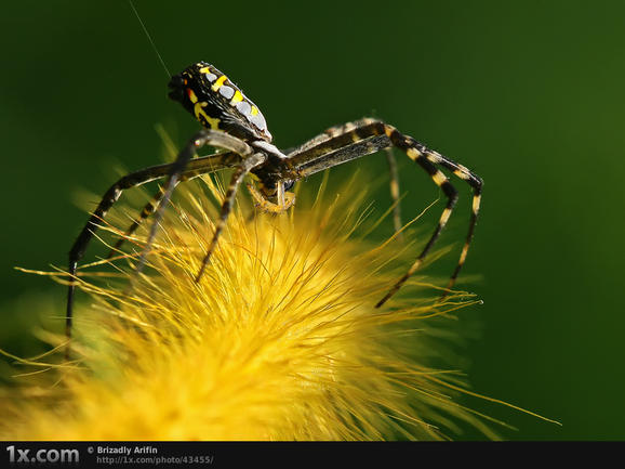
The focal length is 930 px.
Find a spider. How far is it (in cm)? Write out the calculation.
Location: (267, 166)
Opposite edges: (111, 185), (468, 169)
Apparent size = sqrt((468 - 111)^2 + (185 - 169)^2) = 357 px
Physical size ≈ 3.8 cm
Distance = focal length * physical size / apparent size = 930 * 3.8 / 357 = 9.9 cm
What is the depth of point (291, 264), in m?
0.08
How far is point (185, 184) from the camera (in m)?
0.09
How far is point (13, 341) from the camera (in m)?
0.08
